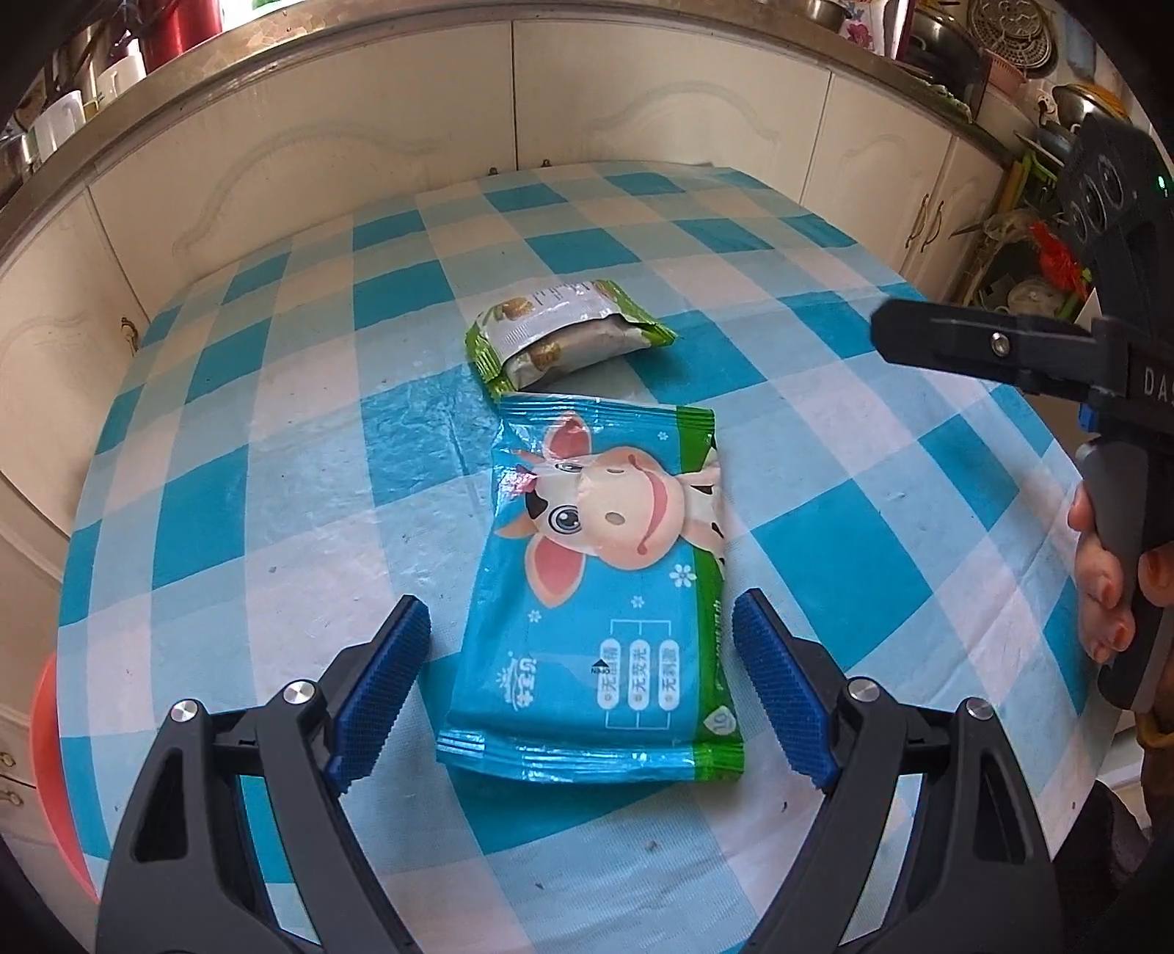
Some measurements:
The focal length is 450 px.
Please tell me the depth of the blue wet-wipe packet seen at (588, 674) as seen from the camera.
[A] 6 inches
[B] 17 inches
[C] 11 inches
[D] 4 inches
-> [D] 4 inches
Could you tell me whether the blue wet-wipe packet seen at (588, 674) would fit into a gap 6 inches wide?
[A] Yes
[B] No
-> [A] Yes
